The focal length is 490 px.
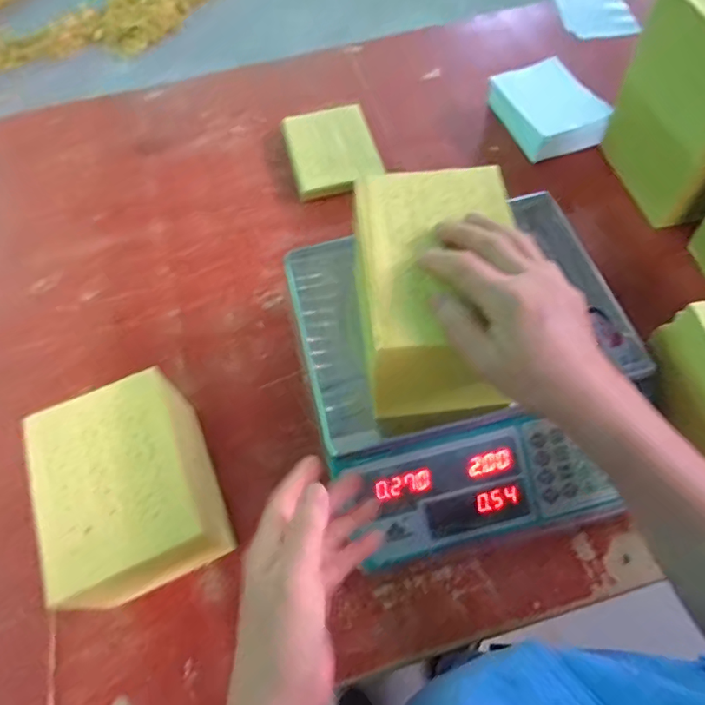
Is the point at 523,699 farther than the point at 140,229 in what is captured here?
No

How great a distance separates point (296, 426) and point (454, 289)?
25.3 centimetres

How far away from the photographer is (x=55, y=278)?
0.635m

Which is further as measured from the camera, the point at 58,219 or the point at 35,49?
the point at 35,49

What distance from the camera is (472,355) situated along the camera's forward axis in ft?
1.030

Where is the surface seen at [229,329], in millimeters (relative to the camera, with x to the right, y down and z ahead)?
(-148, -28, 587)

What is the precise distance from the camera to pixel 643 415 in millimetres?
309

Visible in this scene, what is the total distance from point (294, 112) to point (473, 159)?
0.943ft

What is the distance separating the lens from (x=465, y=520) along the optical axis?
17.72 inches

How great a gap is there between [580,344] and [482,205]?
0.137 m

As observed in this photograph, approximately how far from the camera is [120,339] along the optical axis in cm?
58.5

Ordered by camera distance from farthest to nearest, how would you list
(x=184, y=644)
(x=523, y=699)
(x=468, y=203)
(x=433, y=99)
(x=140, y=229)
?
1. (x=433, y=99)
2. (x=140, y=229)
3. (x=184, y=644)
4. (x=468, y=203)
5. (x=523, y=699)

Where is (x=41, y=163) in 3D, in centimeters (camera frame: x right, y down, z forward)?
(-47.2, -28.6, 73.7)

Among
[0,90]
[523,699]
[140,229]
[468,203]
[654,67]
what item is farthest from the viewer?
[0,90]

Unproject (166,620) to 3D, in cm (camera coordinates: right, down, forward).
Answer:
(-17.0, 24.5, 44.5)

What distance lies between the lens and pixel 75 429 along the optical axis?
413mm

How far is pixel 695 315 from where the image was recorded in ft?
1.307

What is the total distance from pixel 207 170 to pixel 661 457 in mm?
668

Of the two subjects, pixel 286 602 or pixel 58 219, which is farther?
pixel 58 219

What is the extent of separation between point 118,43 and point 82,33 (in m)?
0.153

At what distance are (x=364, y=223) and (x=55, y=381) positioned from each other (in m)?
0.418

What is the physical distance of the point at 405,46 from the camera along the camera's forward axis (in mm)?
849

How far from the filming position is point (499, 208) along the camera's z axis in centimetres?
37.4
